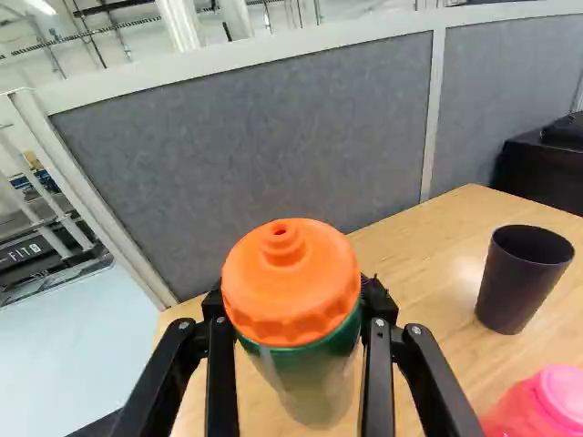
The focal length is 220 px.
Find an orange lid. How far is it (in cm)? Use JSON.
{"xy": [290, 273], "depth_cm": 9.2}
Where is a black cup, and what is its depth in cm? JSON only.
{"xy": [521, 289], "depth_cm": 28.8}
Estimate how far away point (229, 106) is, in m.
0.436
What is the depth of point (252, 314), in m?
0.088
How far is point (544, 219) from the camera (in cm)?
55.2
